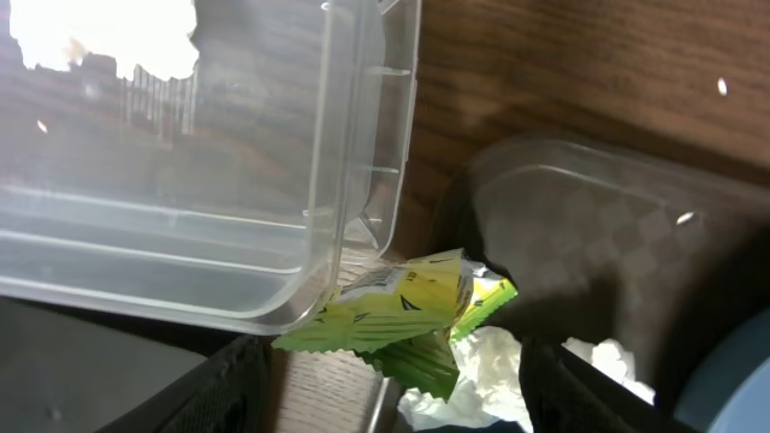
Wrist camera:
Q1. Filling the blank in 'the snack wrapper at pixel column 415, row 304 is to the ___ of the white tissue at pixel column 54, row 43', which word makes it false, left or right?
A1. left

Q2. Would it be wrong to deny that the snack wrapper at pixel column 415, row 304 is to the right of the white tissue at pixel column 54, row 43, from the camera's perspective?
A2. yes

Q3. If depth keying removed only the more distant of the snack wrapper at pixel column 415, row 304 and the white tissue at pixel column 54, row 43, would the white tissue at pixel column 54, row 43 disappear from the picture?
A3. yes

